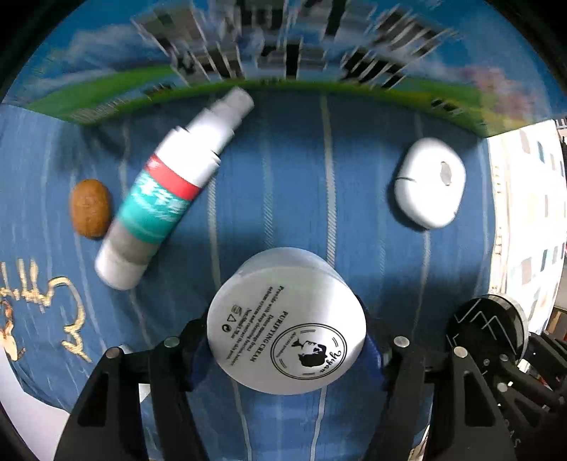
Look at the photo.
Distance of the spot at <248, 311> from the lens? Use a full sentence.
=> The distance between the lens and the spot at <248, 311> is 8.4 centimetres.
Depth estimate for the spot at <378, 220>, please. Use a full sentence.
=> The spot at <378, 220> is at a depth of 16.8 centimetres.
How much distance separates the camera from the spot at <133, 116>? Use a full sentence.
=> The spot at <133, 116> sits 14.9 centimetres from the camera.
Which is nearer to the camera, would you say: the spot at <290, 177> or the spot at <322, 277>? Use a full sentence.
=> Looking at the spot at <290, 177> and the spot at <322, 277>, the camera sits closer to the spot at <322, 277>.
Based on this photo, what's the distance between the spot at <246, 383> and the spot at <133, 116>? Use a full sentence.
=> The Euclidean distance from the spot at <246, 383> to the spot at <133, 116> measures 24.1 centimetres.
